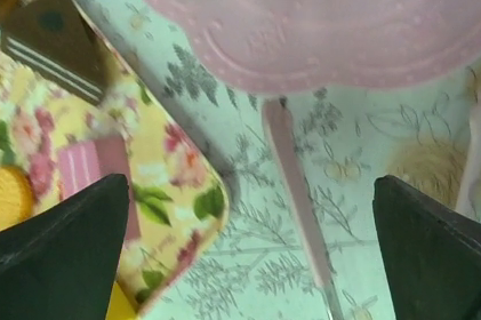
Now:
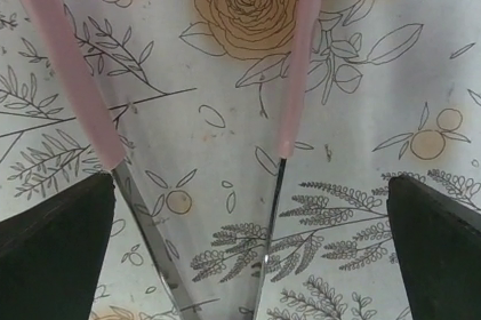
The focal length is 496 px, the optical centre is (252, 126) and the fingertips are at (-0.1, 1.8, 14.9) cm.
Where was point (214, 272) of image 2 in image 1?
out of view
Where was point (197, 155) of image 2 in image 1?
[378, 287]
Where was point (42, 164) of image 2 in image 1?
[276, 272]
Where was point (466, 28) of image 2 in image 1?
out of view
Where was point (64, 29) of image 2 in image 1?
[302, 190]
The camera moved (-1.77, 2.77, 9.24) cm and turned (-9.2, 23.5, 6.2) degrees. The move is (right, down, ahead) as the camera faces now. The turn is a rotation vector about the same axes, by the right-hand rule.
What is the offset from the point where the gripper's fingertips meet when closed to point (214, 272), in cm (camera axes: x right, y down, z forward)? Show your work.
Match in image 1: out of view, so can't triangulate
Estimated depth ≈ 18.3 cm
Right of the camera = (x - centre x) · depth / focal length = (214 - 252) · 18.3 / 496 = -1.4 cm
Down from the camera = (y - centre y) · depth / focal length = (272 - 126) · 18.3 / 496 = 5.4 cm
From the fingertips = (right, down, depth) - fingertips = (-1.4, 5.4, 18.3) - (-0.1, 1.8, 14.9) = (-1.3, 3.6, 3.4) cm
Between the fingers? no
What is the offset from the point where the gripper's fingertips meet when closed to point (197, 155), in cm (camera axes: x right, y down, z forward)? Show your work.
Match in image 1: (378, 287)
Lens distortion: small
With the camera's turn undone = (378, 287) rotated by (9.2, -23.5, -6.2) degrees = (182, 196)
Shift in y = 196 - 155 = 41 px
Pixels from centre = 196 - 126 = 70 px
Depth = (focal length · move down - pixels from centre · move ahead) / shift = (496 · 2.77 - 70 · 9.24) / 41 = (1373.92 - 646.8) / 41 = 727.12 / 41 = 17.7 cm
Right of the camera = (x - centre x) · depth / focal length = (197 - 252) · 17.7 / 496 = -2.0 cm
Down from the camera = (y - centre y) · depth / focal length = (155 - 126) · 17.7 / 496 = 1.0 cm
From the fingertips = (right, down, depth) - fingertips = (-2.0, 1.0, 17.7) - (-0.1, 1.8, 14.9) = (-1.9, -0.8, 2.8) cm
Between the fingers? no
